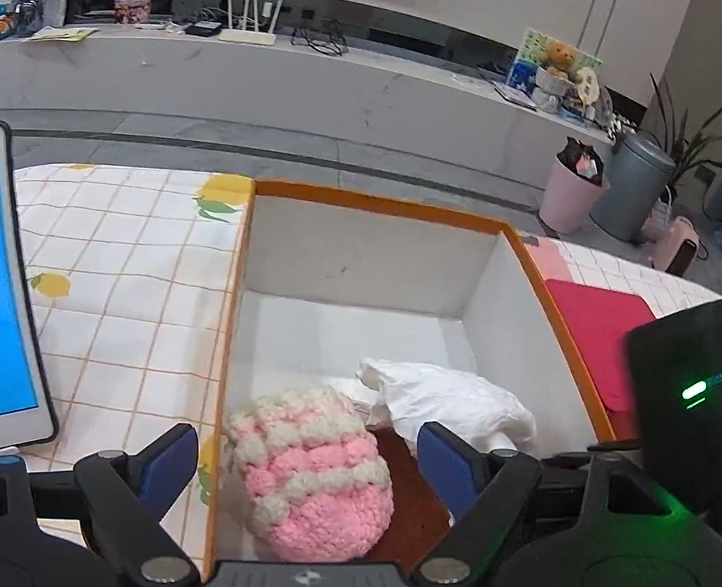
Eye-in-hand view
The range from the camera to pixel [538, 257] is 2 feet.
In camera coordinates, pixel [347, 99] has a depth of 5 feet.
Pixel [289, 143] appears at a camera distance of 5 feet.
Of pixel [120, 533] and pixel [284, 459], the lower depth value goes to pixel [120, 533].
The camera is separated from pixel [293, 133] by 5 feet.
